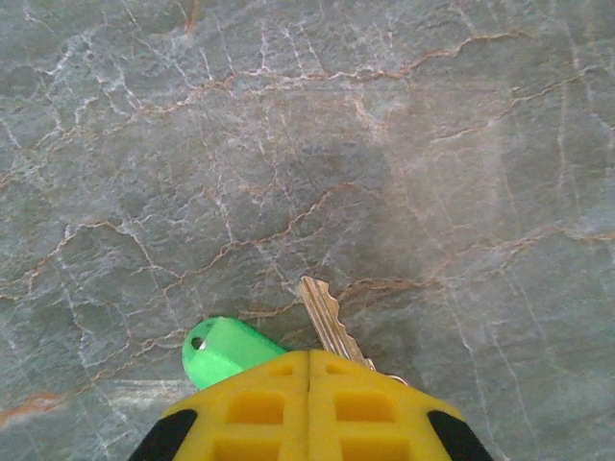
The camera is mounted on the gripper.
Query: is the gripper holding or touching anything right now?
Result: its yellow fingers are over the key and tag, but i can't tell if they're touching or gripping them.
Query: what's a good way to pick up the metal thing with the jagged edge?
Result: grip it by its flat sides
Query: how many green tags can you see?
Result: just one
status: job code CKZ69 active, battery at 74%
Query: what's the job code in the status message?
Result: the job code is CKZ69.
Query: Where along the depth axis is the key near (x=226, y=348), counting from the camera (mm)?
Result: 96 millimetres
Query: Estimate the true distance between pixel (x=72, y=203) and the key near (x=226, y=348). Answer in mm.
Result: 56 millimetres
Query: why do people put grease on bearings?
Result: grease cuts down friction and wear so the bearing turns smoothly and lasts longer.
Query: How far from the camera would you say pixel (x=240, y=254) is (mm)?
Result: 99 millimetres
